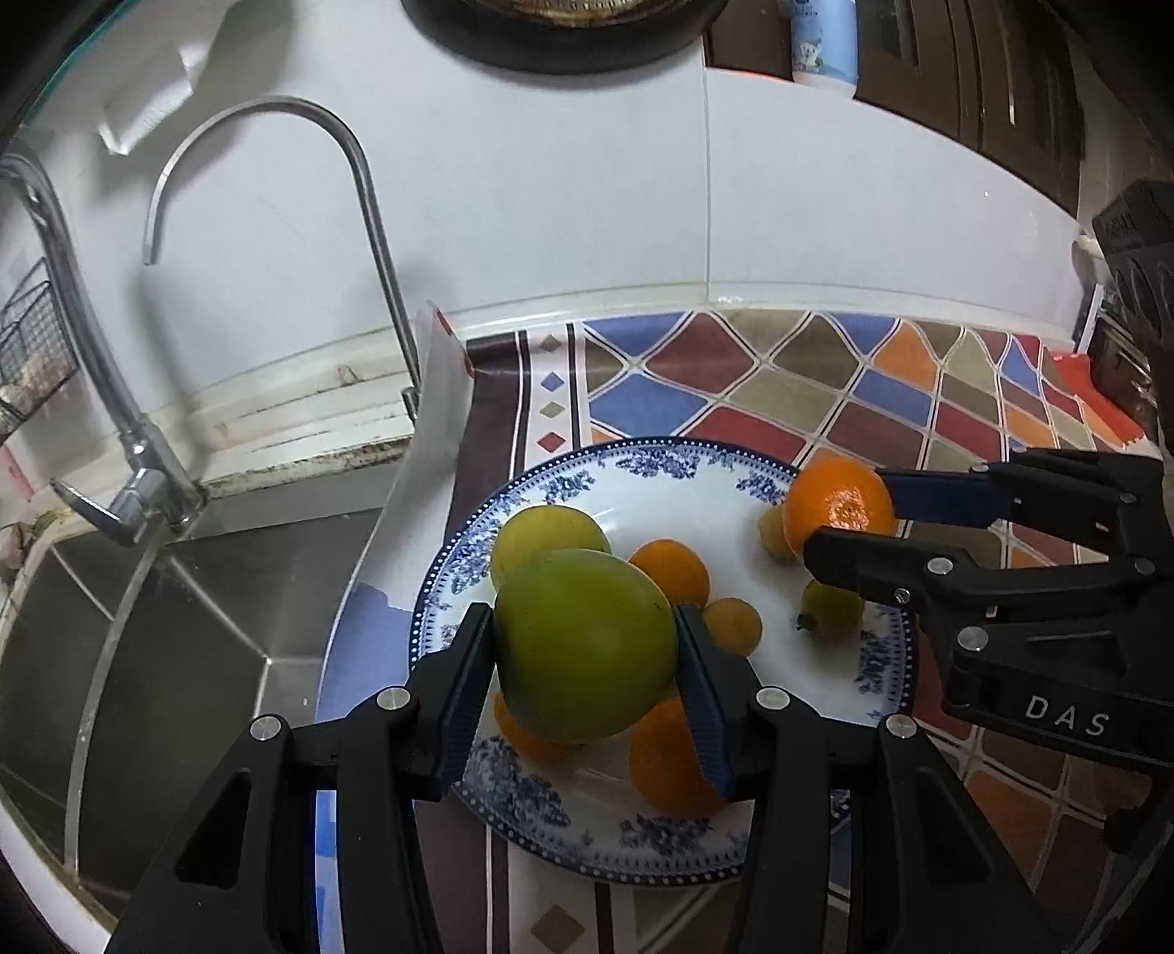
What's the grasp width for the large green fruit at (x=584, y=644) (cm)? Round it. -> Around 4 centimeters across.
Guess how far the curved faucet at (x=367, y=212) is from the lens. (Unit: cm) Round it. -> Approximately 18 centimeters.
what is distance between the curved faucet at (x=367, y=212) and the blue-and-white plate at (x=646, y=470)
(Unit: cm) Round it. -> 21 centimeters
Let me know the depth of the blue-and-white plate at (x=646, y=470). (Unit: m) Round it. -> Roughly 0.24 meters.
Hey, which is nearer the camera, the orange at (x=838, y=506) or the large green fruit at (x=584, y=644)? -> The large green fruit sits closer.
